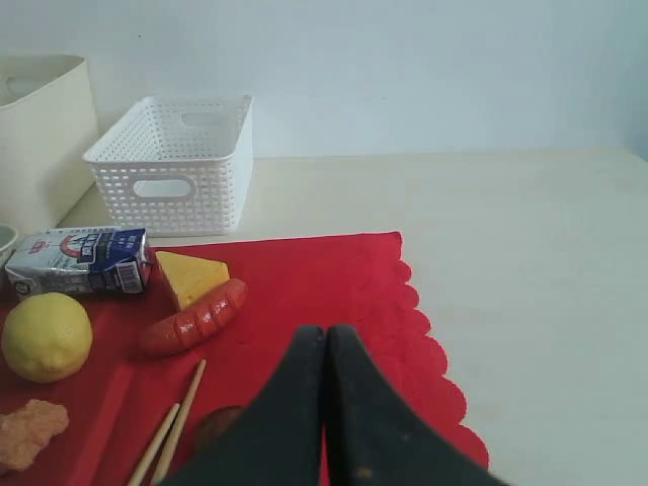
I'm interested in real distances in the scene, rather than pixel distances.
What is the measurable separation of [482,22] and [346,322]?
16.50 inches

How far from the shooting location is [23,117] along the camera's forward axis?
46.4cm

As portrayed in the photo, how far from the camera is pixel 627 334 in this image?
388mm

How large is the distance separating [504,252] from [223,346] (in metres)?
0.28

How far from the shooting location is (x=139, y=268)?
421mm

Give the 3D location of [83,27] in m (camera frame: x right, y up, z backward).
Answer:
(-0.290, 0.237, -0.612)

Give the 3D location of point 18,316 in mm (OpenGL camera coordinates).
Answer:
(-205, -63, -340)

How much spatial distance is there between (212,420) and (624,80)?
2.097 ft

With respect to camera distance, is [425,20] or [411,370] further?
[425,20]

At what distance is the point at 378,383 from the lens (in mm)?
89

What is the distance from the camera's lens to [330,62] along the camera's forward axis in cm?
63.0

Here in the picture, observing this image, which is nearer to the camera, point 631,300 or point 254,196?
point 631,300

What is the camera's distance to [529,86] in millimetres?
648

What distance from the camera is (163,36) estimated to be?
2.022 feet

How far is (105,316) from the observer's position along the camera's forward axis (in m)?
0.41

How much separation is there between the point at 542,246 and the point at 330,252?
210 millimetres

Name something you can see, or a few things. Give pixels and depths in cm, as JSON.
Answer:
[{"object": "chopsticks", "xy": [174, 436], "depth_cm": 31.0}]

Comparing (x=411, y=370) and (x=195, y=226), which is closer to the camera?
(x=411, y=370)
